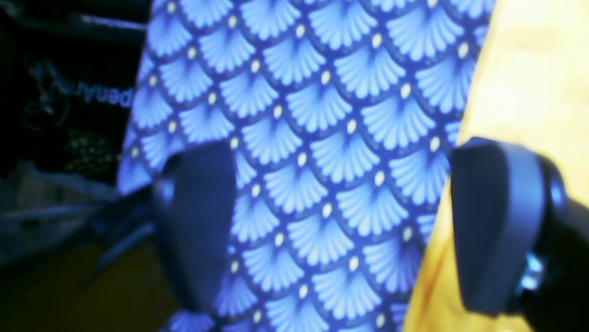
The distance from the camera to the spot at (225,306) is 20.9 centimeters.
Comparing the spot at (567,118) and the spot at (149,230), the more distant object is the spot at (567,118).
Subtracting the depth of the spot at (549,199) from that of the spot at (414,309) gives 8.9 centimeters.
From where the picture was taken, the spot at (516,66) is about 15.6 centimeters away.
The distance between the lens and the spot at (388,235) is 17.5 centimeters.
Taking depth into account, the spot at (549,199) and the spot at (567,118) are 9.8 centimeters apart.
